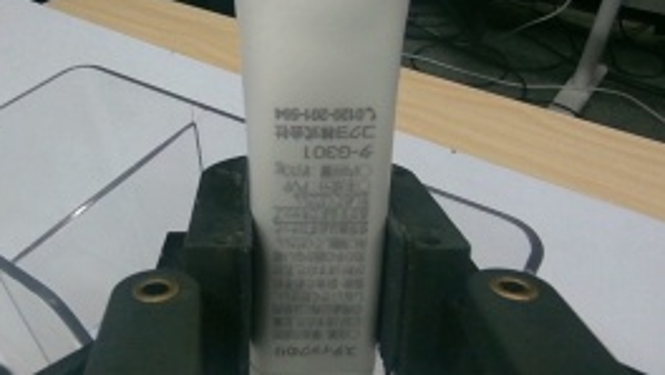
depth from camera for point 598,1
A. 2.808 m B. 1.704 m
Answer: B
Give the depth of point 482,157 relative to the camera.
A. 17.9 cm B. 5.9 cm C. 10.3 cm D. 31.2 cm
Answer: D
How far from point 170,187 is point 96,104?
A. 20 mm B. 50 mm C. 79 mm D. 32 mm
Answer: D
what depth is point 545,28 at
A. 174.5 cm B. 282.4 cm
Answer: A
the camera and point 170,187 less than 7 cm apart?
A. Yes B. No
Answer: B
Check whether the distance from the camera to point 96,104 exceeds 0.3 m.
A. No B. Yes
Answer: A
